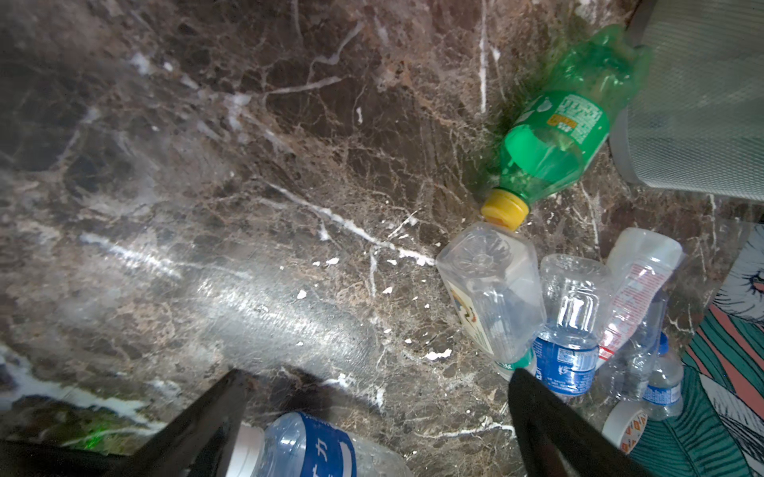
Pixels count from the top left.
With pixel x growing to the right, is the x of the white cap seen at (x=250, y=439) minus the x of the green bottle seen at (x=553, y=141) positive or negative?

negative

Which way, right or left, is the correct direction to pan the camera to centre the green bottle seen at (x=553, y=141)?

right

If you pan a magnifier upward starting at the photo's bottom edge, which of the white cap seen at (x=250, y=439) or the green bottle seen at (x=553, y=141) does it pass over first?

the white cap

